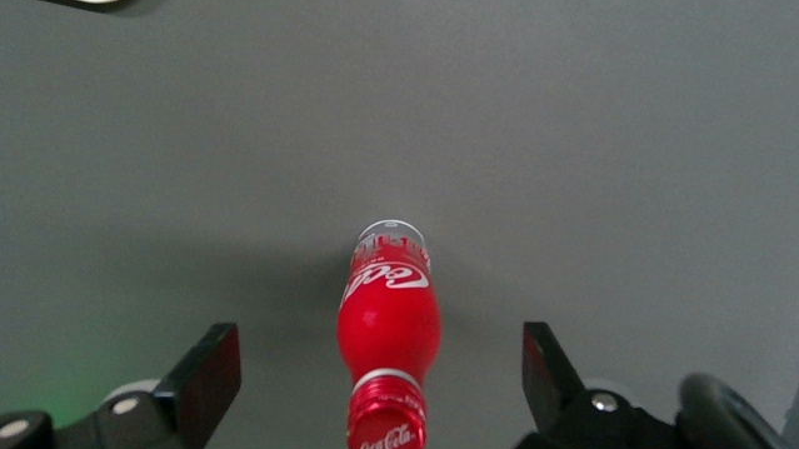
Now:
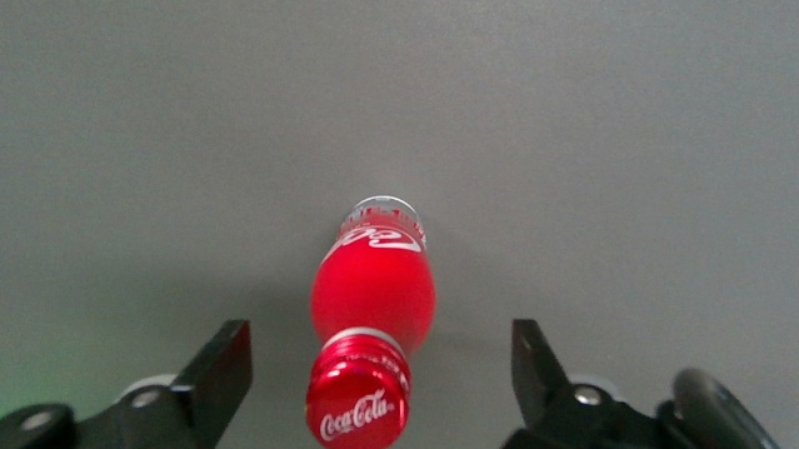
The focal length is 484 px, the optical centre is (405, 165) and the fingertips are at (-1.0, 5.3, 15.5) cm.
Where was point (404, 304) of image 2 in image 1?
[418, 341]
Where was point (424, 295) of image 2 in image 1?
[434, 329]
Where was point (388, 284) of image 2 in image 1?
[404, 323]
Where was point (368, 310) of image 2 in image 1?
[389, 351]
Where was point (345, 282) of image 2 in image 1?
[368, 323]
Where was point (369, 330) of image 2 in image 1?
[392, 371]
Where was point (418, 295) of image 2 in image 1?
[429, 331]
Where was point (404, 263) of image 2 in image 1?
[416, 301]
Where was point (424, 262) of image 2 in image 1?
[432, 294]
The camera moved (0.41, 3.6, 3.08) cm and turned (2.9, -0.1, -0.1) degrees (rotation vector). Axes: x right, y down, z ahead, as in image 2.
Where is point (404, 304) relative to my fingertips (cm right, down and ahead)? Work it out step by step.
Same point in image 1: (418, 341)
Lens distortion: small
Corrected for the turn = (418, 341) rotated by (-2.9, 0.1, 0.1) degrees = (419, 369)
Shift in y = 369 - 304 = 65 px
Pixels from centre = 369 - 165 = 204 px
Depth = (focal length * move down - pixels from centre * move ahead) / shift = (484 * 3.6 - 204 * 3.08) / 65 = (1742.4 - 628.32) / 65 = 1114.08 / 65 = 17.1 cm
Right of the camera = (x - centre x) * depth / focal length = (404 - 405) * 17.1 / 484 = 0.0 cm
Down from the camera = (y - centre y) * depth / focal length = (304 - 165) * 17.1 / 484 = 4.9 cm
Offset = (right, down, depth) - fingertips = (0.0, 4.9, 17.1) - (-1.0, 5.3, 15.5) = (1.0, -0.4, 1.6) cm
If I closed now, would that point be between the fingertips? no
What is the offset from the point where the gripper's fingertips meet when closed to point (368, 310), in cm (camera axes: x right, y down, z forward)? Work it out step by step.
Same point in image 1: (389, 351)
Lens distortion: small
Corrected for the turn = (389, 351) rotated by (-2.9, 0.1, 0.1) degrees = (389, 380)
Shift in y = 380 - 310 = 70 px
Pixels from centre = 380 - 165 = 215 px
Depth = (focal length * move down - pixels from centre * move ahead) / shift = (484 * 3.6 - 215 * 3.08) / 70 = (1742.4 - 662.2) / 70 = 1080.2 / 70 = 15.4 cm
Right of the camera = (x - centre x) * depth / focal length = (368 - 405) * 15.4 / 484 = -1.2 cm
Down from the camera = (y - centre y) * depth / focal length = (310 - 165) * 15.4 / 484 = 4.6 cm
Offset = (right, down, depth) - fingertips = (-1.2, 4.6, 15.4) - (-1.0, 5.3, 15.5) = (-0.2, -0.7, -0.1) cm
If I closed now, would that point be between the fingertips? yes
